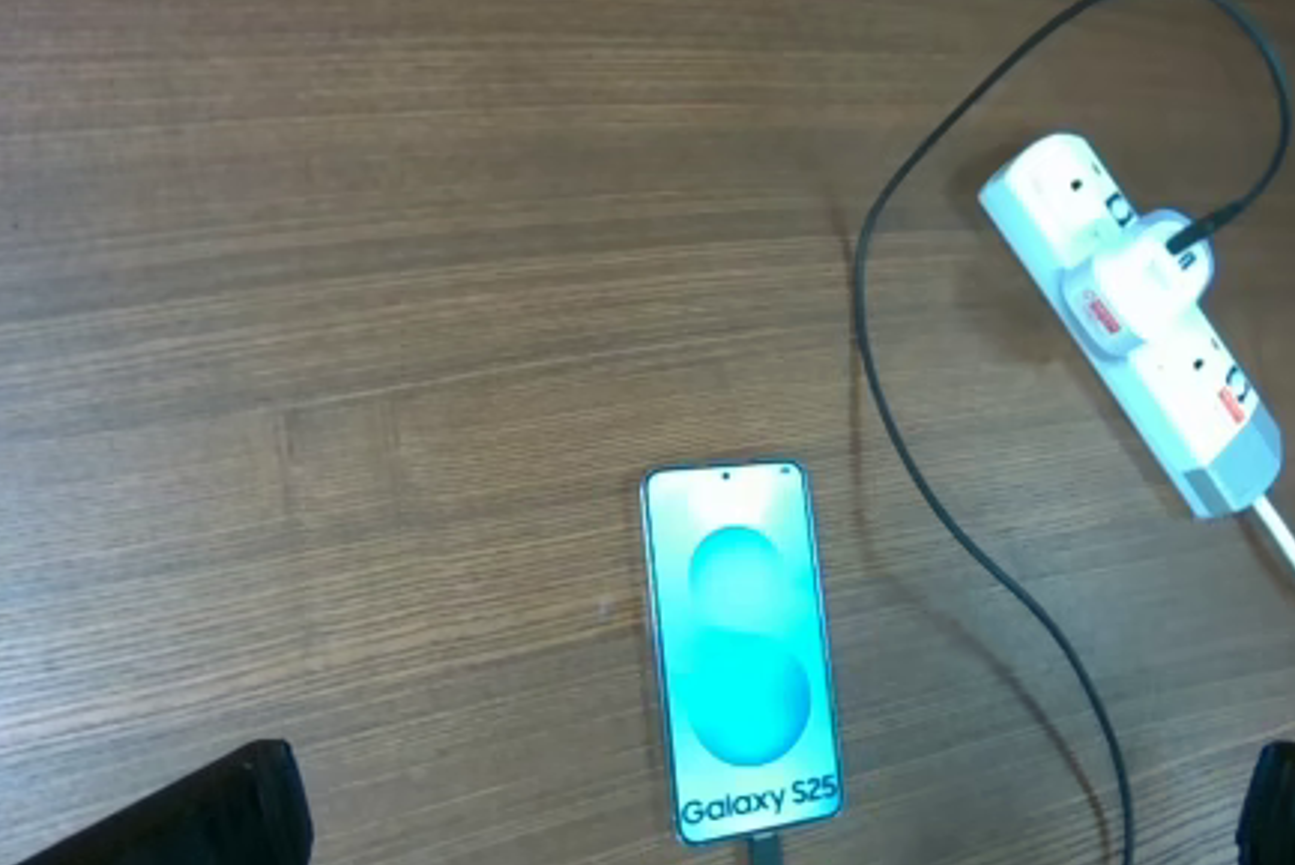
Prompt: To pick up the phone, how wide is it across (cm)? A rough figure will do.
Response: around 7 centimeters

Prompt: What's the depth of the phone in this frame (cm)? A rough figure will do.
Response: around 39 centimeters

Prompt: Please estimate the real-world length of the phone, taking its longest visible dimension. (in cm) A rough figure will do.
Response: around 14 centimeters

